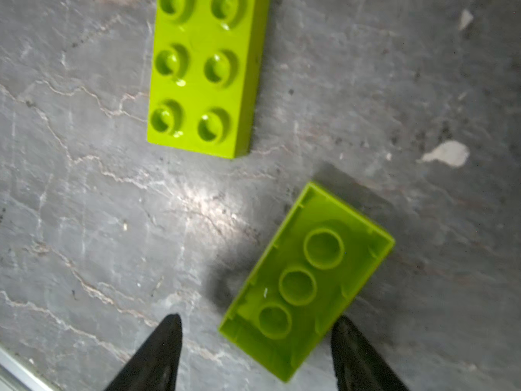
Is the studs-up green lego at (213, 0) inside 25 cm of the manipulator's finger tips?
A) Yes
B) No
A
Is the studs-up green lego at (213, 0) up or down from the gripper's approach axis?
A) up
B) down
A
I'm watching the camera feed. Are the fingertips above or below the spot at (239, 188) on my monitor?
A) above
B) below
B
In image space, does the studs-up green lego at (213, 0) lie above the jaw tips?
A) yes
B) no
A
